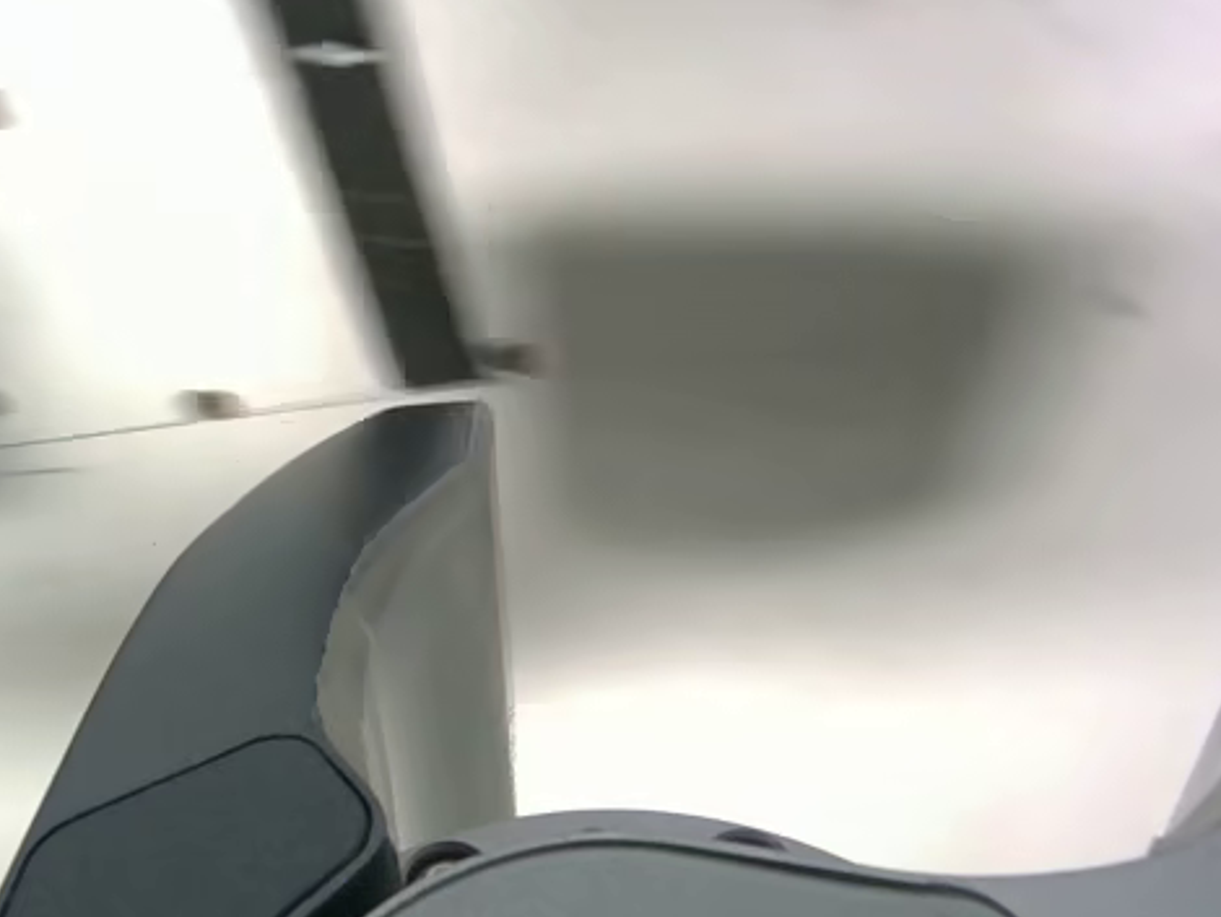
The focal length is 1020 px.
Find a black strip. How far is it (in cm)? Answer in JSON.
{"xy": [362, 128], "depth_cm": 16.5}
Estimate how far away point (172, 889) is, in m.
0.065
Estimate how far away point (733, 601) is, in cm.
25.0
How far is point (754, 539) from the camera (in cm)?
23.3
